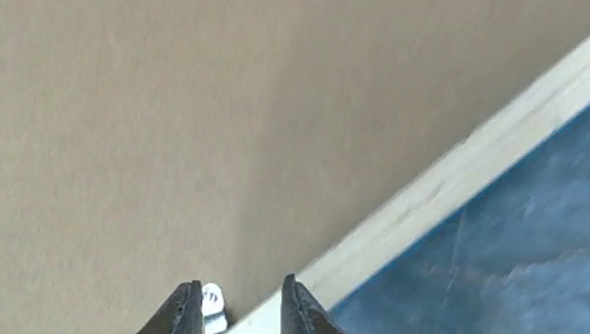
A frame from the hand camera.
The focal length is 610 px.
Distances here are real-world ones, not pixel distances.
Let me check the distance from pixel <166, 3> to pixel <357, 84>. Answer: Roughly 7.8 cm.
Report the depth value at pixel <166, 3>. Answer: Depth: 22.9 cm.
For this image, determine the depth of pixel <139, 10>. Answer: 23.1 cm, roughly.
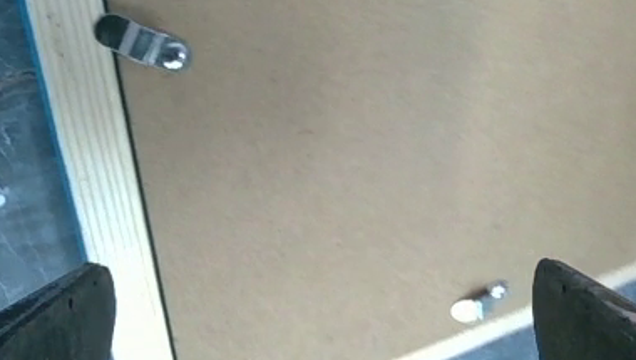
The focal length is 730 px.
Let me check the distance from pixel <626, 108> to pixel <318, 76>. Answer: Roughly 12.0 cm.
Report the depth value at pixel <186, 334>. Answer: Depth: 19.7 cm.
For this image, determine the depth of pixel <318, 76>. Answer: 18.4 cm, roughly.
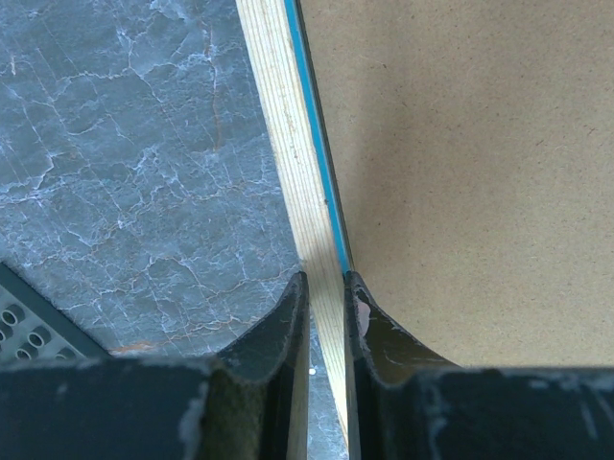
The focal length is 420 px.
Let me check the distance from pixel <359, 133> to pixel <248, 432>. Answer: Roughly 12.1 cm.
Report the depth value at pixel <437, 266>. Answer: Depth: 15.2 cm.
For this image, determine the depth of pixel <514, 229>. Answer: 13.9 cm, roughly.
